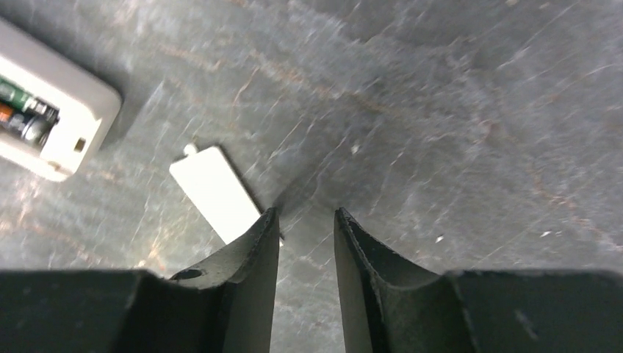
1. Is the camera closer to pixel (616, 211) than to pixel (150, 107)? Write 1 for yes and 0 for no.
0
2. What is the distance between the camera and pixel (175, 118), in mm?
approximately 126 millimetres
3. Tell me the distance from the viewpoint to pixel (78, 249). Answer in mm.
approximately 159 millimetres
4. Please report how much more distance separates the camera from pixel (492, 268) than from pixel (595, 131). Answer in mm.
approximately 43 millimetres
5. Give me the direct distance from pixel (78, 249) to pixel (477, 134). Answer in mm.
approximately 199 millimetres
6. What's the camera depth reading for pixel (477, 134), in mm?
approximately 135 millimetres
